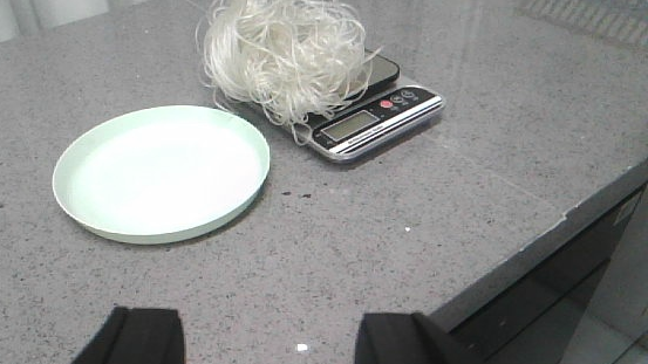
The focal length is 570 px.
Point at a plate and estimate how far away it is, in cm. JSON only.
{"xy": [164, 173], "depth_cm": 50.4}
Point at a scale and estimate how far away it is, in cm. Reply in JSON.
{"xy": [394, 105], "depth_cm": 54.3}
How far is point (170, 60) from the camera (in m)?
0.685
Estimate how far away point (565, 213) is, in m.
0.453
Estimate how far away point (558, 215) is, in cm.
45.1
